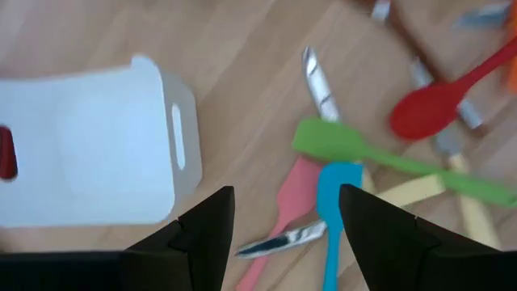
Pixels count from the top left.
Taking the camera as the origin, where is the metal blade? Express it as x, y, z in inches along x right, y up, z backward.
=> (0.8, -3.7, -10.8)
